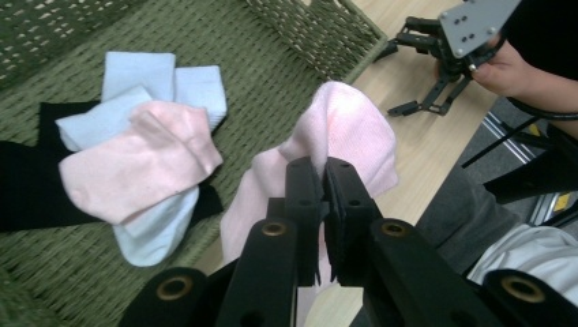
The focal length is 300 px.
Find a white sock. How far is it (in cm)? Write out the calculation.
Position in the image: (199, 91)
Opposite edges: (175, 98), (225, 98)
Span in pixels = 225 - 175 = 50 px
Physical span ~ 5.4 cm
Depth = focal length * physical span / span in pixels = 300 * 5.4 / 50 = 32.4 cm
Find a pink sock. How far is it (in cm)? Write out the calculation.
Position in the image: (156, 160)
Opposite edges: (125, 131), (160, 199)
Span in pixels = sqrt((160 - 125)**2 + (199 - 131)**2) = 76 px
Physical span ~ 7.4 cm
Depth = focal length * physical span / span in pixels = 300 * 7.4 / 76 = 29.2 cm
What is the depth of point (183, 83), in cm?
32.8
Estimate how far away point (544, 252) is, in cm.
46.9
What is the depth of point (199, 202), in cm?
30.2
